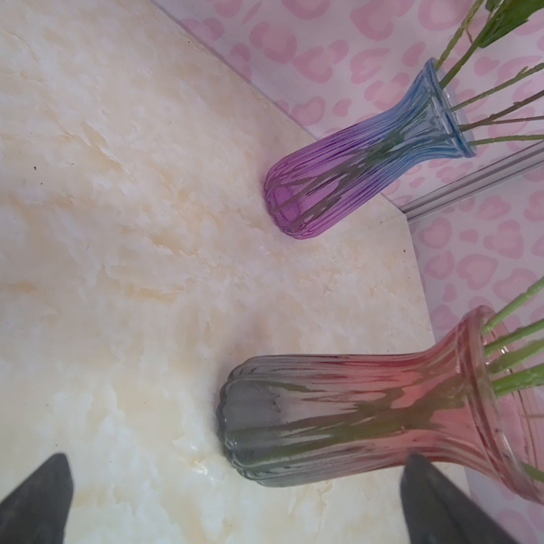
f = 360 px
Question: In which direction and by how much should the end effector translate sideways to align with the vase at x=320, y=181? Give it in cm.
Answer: right: 10.9

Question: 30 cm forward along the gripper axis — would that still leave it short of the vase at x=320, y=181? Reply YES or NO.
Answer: YES

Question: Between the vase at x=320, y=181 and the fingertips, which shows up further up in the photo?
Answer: the vase at x=320, y=181

